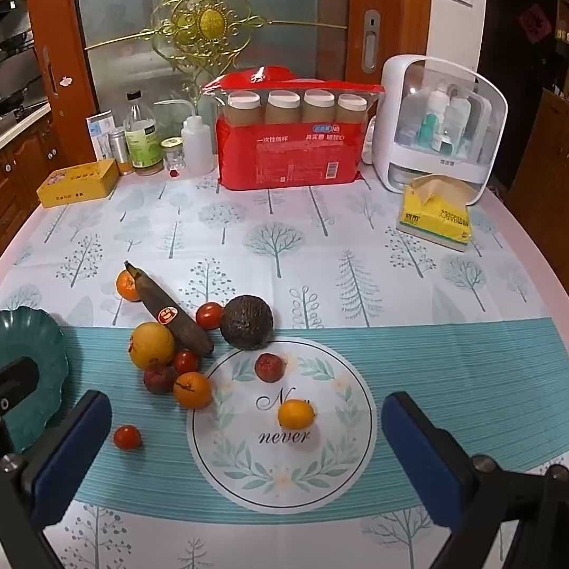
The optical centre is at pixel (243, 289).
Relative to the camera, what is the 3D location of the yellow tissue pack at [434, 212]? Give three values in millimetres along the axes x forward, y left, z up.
[467, -318, 146]
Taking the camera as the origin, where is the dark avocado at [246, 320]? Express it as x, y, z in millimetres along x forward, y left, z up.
[342, 0, -22]
